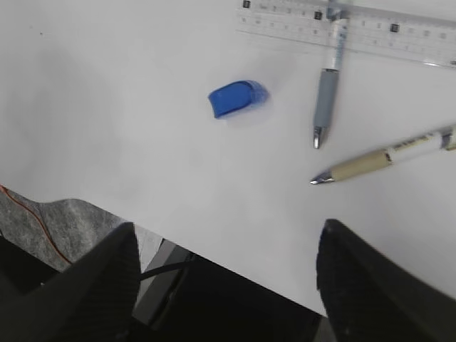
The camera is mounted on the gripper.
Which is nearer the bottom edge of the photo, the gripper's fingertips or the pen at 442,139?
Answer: The gripper's fingertips.
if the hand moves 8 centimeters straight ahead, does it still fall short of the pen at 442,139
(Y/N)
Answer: Y.
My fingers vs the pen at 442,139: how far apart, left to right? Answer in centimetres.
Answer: Right 14.1 centimeters.
